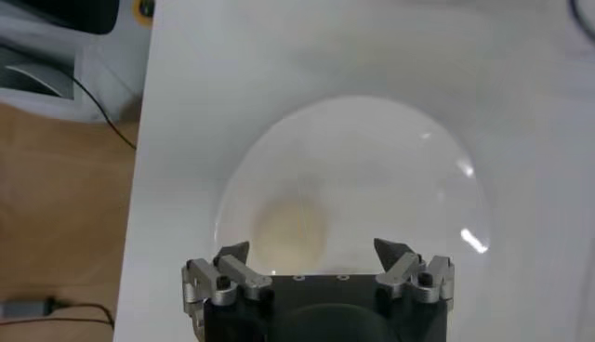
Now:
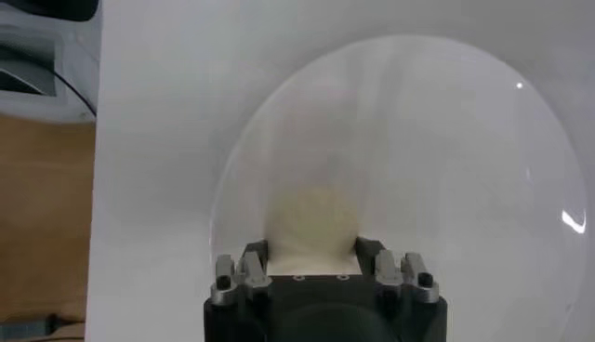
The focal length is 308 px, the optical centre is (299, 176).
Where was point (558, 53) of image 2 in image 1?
[475, 111]
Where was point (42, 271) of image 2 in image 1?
[43, 256]
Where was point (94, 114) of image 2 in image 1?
[105, 117]
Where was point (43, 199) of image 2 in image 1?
[49, 189]
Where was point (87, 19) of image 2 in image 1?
[106, 33]
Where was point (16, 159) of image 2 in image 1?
[26, 151]
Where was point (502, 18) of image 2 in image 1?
[436, 84]
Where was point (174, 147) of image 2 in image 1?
[193, 165]
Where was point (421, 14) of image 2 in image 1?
[377, 79]
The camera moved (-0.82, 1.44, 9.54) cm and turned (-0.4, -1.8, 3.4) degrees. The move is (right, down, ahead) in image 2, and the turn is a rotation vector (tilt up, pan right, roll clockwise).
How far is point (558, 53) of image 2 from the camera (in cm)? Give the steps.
Same point in image 1: (475, 111)
Lens distortion: small
Corrected for the turn = (475, 111) rotated by (0.4, 1.8, -3.4) degrees = (484, 97)
Parallax in x = 484 - 558 = -74 px
Pixels from centre = 484 - 299 = 185 px
Depth = (focal length * move right - pixels from centre * move ahead) / parallax = (308 * (-0.82) - 185 * 9.54) / (-74) = (-252.56 - 1764.9) / (-74) = -2017.46 / (-74) = 27.3 cm
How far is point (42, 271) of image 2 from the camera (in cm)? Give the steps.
Same point in image 1: (43, 256)
Lens distortion: small
Corrected for the turn = (43, 256) rotated by (0.4, 1.8, -3.4) degrees = (64, 266)
Parallax in x = 64 - 42 = 22 px
Pixels from centre = 64 - 299 = -235 px
Depth = (focal length * move right - pixels from centre * move ahead) / parallax = (308 * (-0.82) - (-235) * 9.54) / 22 = (-252.56 - (-2241.9)) / 22 = 1989.34 / 22 = 90.4 cm
